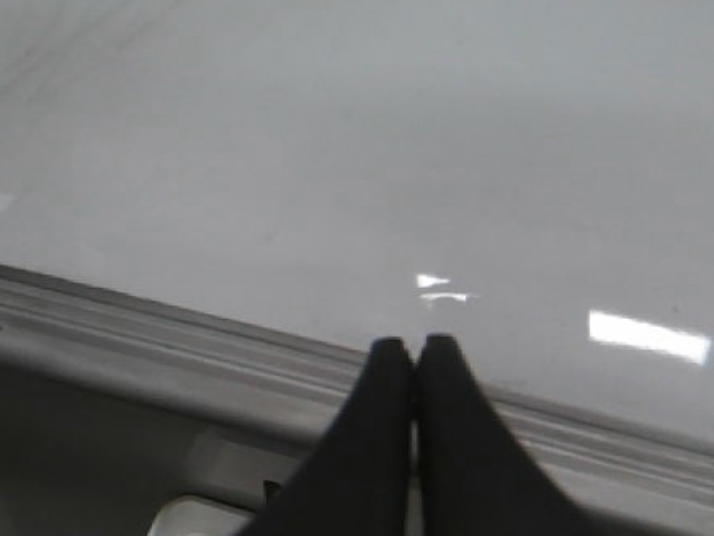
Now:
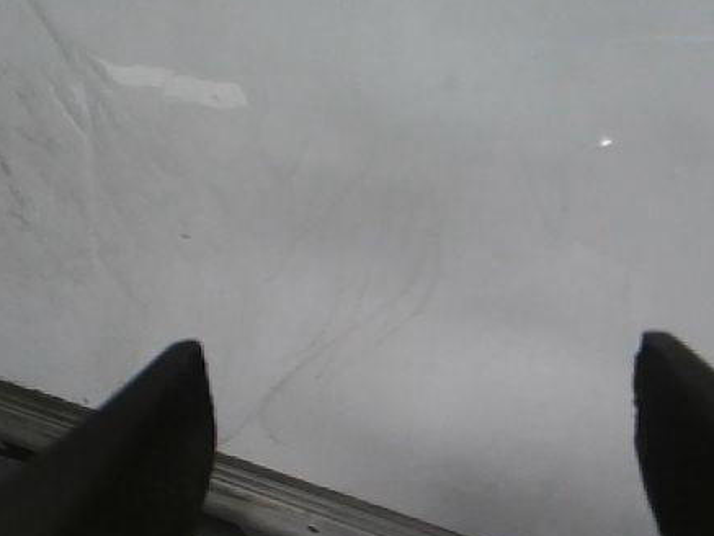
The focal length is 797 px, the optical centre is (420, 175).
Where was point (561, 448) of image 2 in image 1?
[362, 182]
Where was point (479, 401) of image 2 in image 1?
[256, 125]
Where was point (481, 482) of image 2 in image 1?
[250, 242]
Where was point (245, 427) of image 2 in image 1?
out of view
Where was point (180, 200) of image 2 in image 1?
out of view
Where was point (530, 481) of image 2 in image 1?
[318, 233]
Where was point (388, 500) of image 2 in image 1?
[113, 282]
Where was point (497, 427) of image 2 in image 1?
[278, 160]
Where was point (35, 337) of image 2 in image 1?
out of view
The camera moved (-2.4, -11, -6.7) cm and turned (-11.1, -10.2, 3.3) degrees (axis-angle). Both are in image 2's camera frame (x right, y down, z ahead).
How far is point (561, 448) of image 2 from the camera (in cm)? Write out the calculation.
Match in image 1: (362, 182)
Lens distortion: small
Without the rotation = (362, 182) rotated by (11.1, 10.2, -3.3) degrees = (501, 25)
Disparity in y = 25 - 448 = -423 px
Pixels from centre = 25 - 175 = -150 px
Depth = (focal length · move down - pixels from centre · move ahead) / disparity = (797 · (-11) - (-150) · (-6.7)) / (-423) = (-8767 - 1005) / (-423) = -9772 / (-423) = 23.1 cm
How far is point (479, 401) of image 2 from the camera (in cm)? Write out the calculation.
Match in image 1: (256, 125)
Lens distortion: small
Without the rotation = (256, 125) rotated by (11.1, 10.2, -3.3) degrees = (391, -26)
Disparity in y = -26 - 401 = -427 px
Pixels from centre = -26 - 175 = -201 px
Depth = (focal length · move down - pixels from centre · move ahead) / disparity = (797 · (-11) - (-201) · (-6.7)) / (-427) = (-8767 - 1346.7) / (-427) = -10113.7 / (-427) = 23.7 cm
